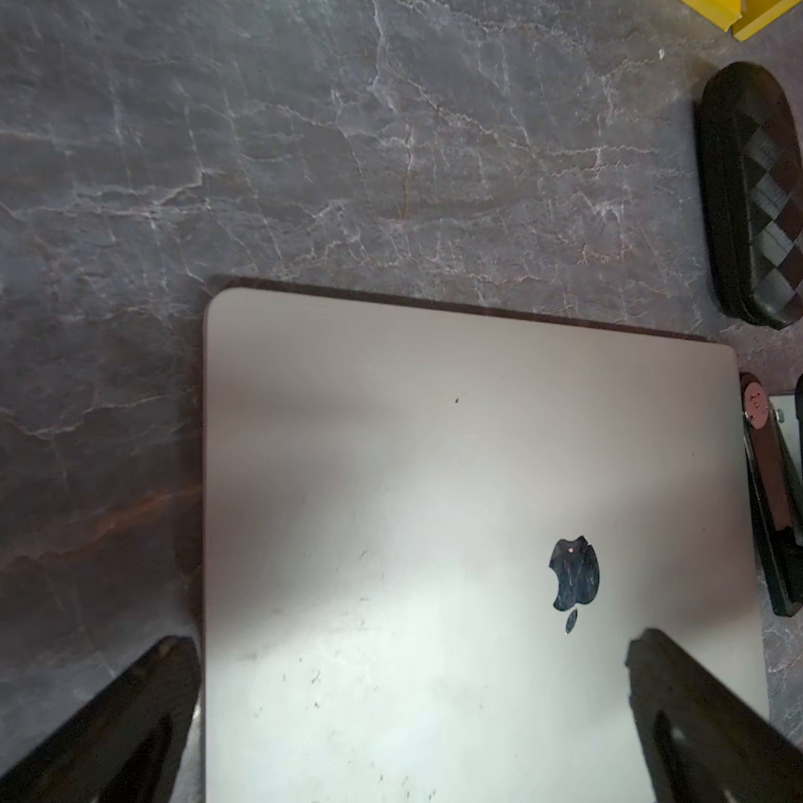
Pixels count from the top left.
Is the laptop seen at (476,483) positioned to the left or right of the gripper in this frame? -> right
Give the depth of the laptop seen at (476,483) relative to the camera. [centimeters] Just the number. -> 18.5
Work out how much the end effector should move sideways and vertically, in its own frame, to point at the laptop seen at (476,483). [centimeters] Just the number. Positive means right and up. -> (2.7, -2.4)
